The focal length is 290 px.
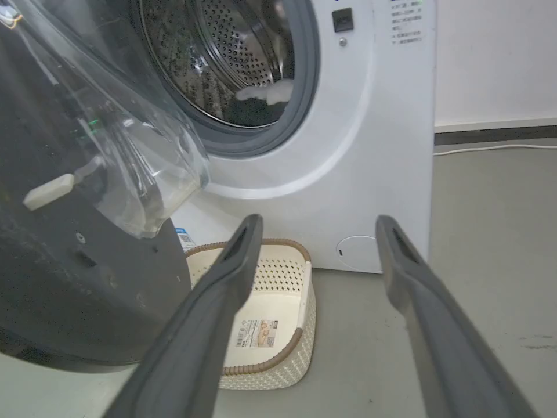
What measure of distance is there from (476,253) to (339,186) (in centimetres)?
36.5

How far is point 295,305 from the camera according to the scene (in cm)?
59.4

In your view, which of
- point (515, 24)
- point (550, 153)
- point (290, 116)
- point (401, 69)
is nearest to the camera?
point (401, 69)

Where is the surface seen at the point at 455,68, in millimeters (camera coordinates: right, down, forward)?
(478, -383, 712)

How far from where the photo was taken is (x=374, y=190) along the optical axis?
424 mm

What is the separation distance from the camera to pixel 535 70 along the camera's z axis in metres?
0.642

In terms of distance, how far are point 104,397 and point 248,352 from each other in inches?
11.85

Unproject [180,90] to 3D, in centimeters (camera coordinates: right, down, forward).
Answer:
(-18.4, -22.4, 55.3)

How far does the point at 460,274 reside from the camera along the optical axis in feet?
1.762

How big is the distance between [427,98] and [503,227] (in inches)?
18.09

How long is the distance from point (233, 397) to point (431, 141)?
528mm

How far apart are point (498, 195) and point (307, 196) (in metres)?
0.522

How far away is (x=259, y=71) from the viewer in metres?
0.723

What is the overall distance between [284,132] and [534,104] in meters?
0.757

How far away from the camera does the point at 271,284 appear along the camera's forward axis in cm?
62.2

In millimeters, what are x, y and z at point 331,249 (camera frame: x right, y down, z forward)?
(104, 80, 558)

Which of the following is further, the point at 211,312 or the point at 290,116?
the point at 290,116

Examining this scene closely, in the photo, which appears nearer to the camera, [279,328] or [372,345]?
[372,345]

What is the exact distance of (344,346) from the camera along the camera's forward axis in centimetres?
51.1

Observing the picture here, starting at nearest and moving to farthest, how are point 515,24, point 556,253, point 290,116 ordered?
point 290,116 → point 556,253 → point 515,24

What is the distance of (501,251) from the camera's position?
54.2cm

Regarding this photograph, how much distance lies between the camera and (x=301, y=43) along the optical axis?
33.9 cm

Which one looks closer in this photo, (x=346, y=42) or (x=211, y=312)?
(x=211, y=312)
